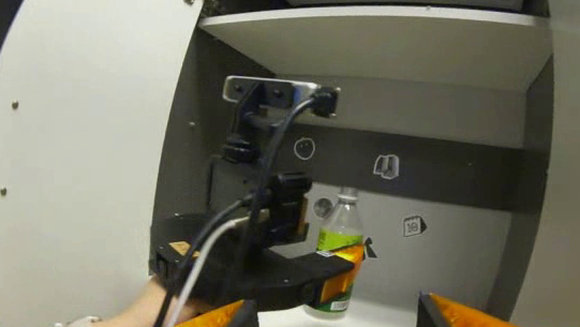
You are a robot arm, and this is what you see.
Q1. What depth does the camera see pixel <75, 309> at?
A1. 34 cm.

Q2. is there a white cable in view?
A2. yes, there is

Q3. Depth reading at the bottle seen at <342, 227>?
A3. 45 cm.

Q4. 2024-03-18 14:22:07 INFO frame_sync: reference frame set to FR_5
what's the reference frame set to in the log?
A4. FR_5

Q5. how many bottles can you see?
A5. there's one bottle.

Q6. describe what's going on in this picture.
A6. a black gripper with orange fingertips and some cables is reaching into a grey and white cabinet, next to a clear plastic bottle with a green label. part of a person's hand or arm shows at the lower left, and there are a few small black and white stickers on the back of the cabinet.

